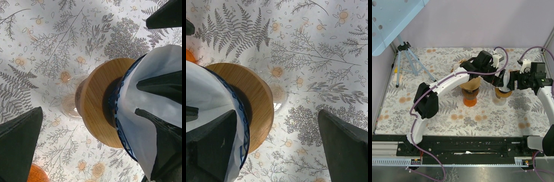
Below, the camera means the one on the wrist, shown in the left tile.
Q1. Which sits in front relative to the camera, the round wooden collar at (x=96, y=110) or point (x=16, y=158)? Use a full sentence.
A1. When the round wooden collar at (x=96, y=110) and point (x=16, y=158) are compared by distance to the camera, the closer is point (x=16, y=158).

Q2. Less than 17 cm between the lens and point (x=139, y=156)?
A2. Yes.

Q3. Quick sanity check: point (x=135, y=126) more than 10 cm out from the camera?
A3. Yes.

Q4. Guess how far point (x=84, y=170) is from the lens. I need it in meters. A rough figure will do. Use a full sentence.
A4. The range from the camera to point (x=84, y=170) is 0.32 m.

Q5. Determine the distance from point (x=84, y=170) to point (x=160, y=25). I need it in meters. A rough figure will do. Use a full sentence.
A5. Point (x=160, y=25) lies at a distance from point (x=84, y=170) of about 0.28 m.

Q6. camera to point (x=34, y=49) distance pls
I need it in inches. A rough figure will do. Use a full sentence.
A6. In camera coordinates, point (x=34, y=49) has a depth of 11 in.

